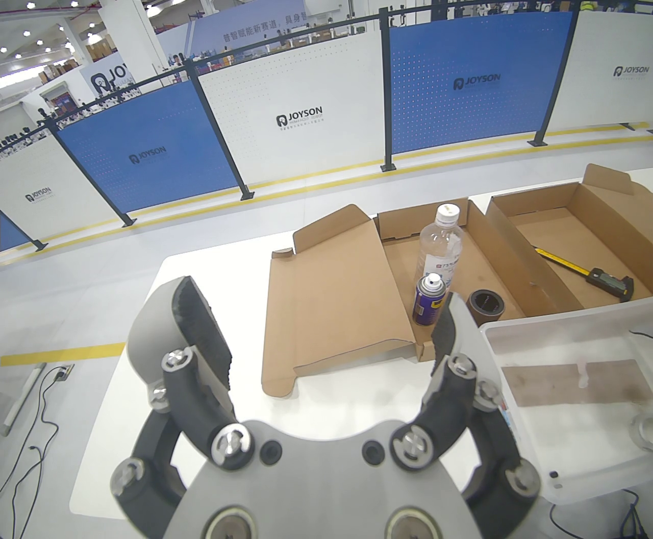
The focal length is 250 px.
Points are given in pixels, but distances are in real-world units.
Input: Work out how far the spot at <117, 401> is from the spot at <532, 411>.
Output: Around 2.4 ft, point to point.
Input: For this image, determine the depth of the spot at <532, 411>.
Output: About 1.1 ft from the camera.
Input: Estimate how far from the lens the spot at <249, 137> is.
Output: Close to 7.3 ft.
